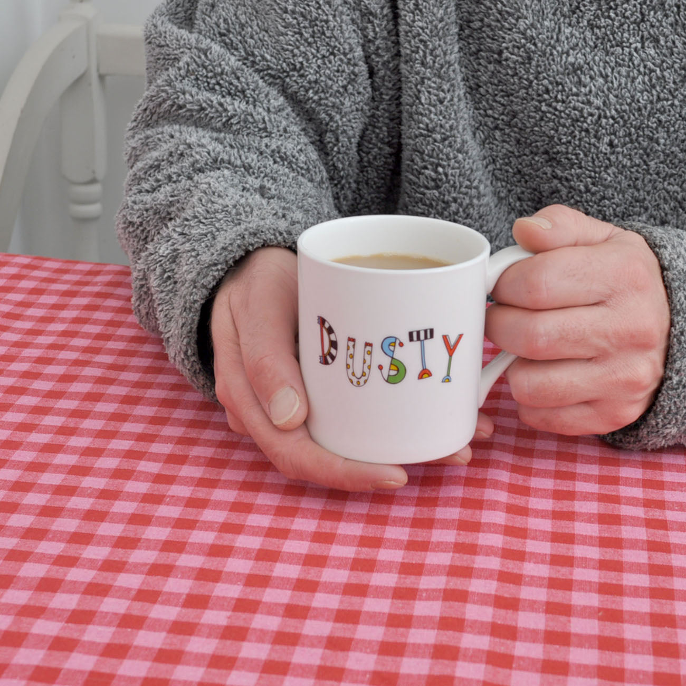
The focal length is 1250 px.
nearer of the point at (556, 329) and the point at (559, 134) ... point at (556, 329)
the point at (556, 329) distance from the mug rim seen at (388, 218) (centimetres) ... 9.0
the mug rim camera distance (centimetres) ... 56.0
nearest to cam (the point at (241, 116)|the white ceramic mug) ... white ceramic mug
the white ceramic mug seen at (397, 336) distance from the point at (199, 504) (centimetres) ... 11.4
dist the point at (241, 116) to the point at (559, 134) (centimetres) ... 18.9
depth to the point at (199, 504) (centimetres) ... 53.4
